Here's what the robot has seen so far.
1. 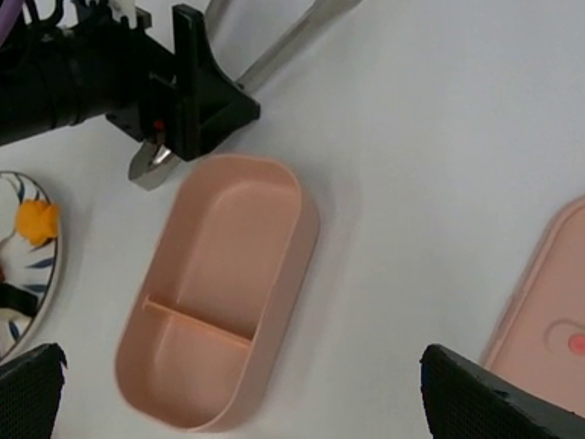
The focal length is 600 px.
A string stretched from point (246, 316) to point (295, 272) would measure 0.051 m.
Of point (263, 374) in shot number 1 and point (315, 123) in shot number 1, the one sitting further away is point (315, 123) in shot number 1.
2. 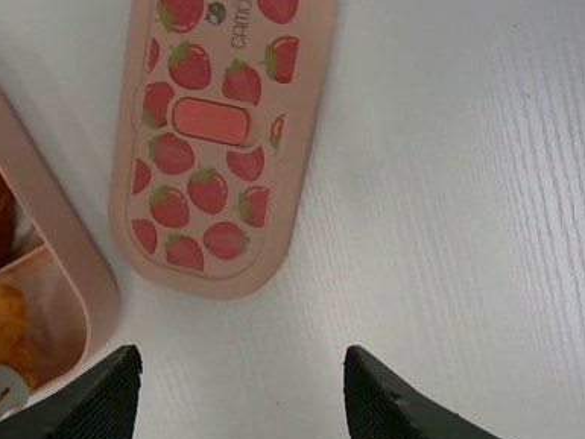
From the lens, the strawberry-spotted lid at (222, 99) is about 0.304 m away.
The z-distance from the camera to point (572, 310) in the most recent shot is 0.297 m.
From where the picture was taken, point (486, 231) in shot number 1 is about 0.374 m away.
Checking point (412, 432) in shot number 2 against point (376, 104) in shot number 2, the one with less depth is point (412, 432) in shot number 2.
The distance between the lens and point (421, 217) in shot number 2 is 0.303 m.
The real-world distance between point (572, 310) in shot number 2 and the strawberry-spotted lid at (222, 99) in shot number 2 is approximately 0.202 m.
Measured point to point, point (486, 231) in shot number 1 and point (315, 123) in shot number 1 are 0.153 m apart.
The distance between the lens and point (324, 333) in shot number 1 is 0.390 m.
